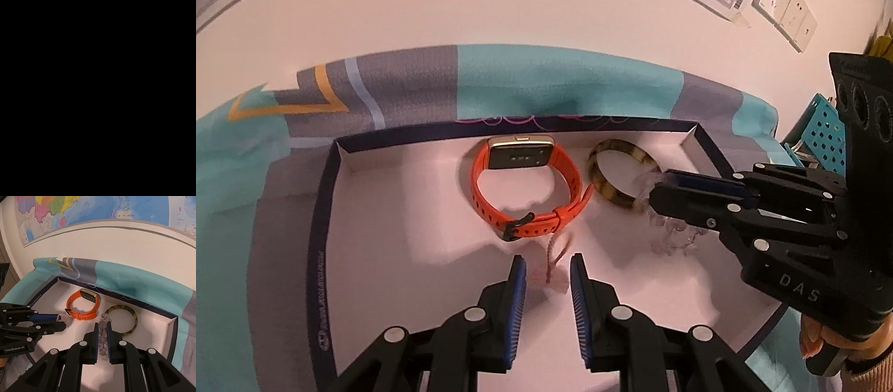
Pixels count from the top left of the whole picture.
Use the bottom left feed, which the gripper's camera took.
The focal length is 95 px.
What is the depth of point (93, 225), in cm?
17.4
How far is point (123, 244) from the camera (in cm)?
18.0
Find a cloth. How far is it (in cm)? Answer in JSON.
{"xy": [147, 291], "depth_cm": 20.2}
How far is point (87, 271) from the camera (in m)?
0.266
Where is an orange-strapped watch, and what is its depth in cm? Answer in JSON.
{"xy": [85, 314], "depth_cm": 16.5}
